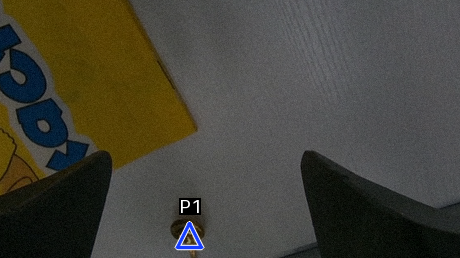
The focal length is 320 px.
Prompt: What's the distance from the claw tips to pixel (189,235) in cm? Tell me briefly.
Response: Distance from the fingertips to pixel (189,235): 20.4 centimetres.

